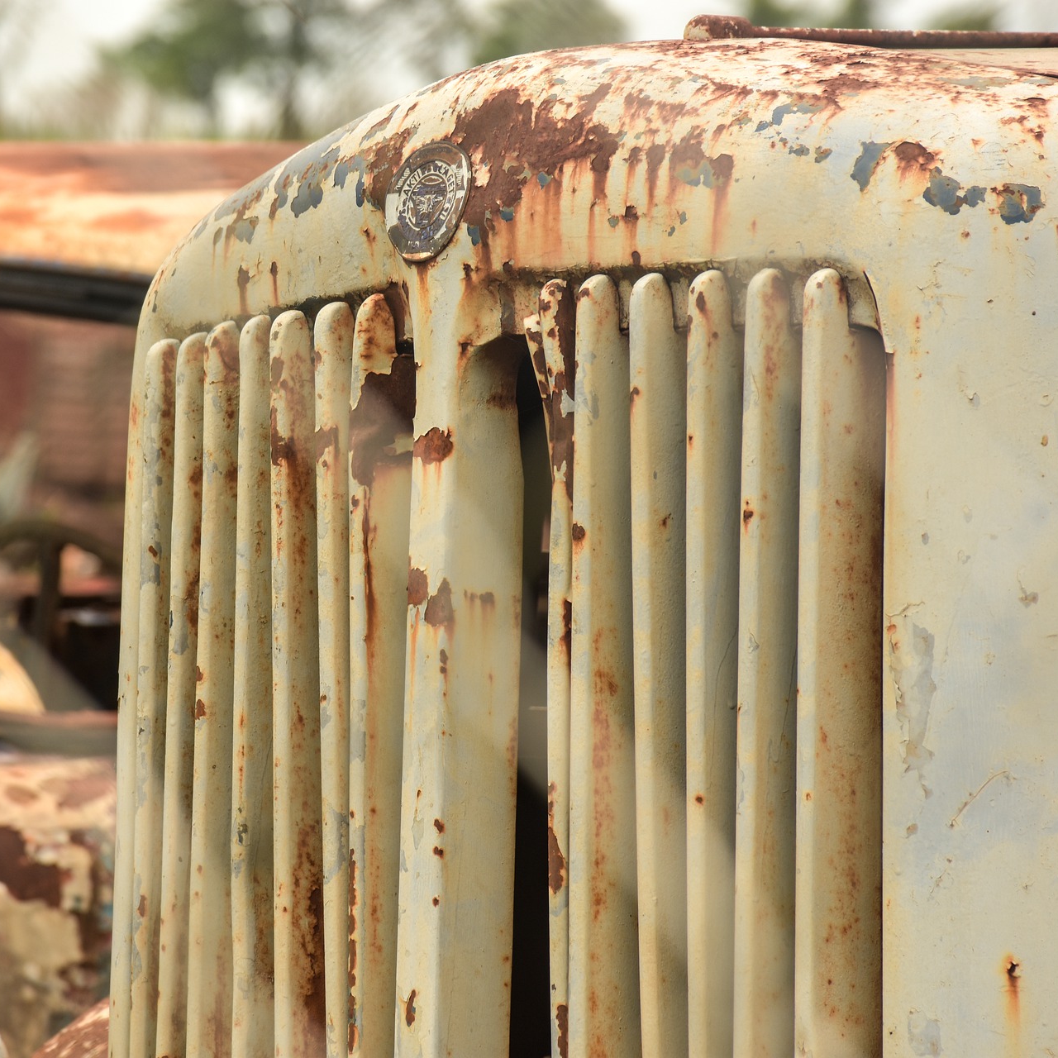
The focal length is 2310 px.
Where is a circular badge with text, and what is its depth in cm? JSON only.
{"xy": [427, 200], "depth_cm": 128.0}
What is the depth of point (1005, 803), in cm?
114.2
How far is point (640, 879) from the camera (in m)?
1.21
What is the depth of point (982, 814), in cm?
114.4
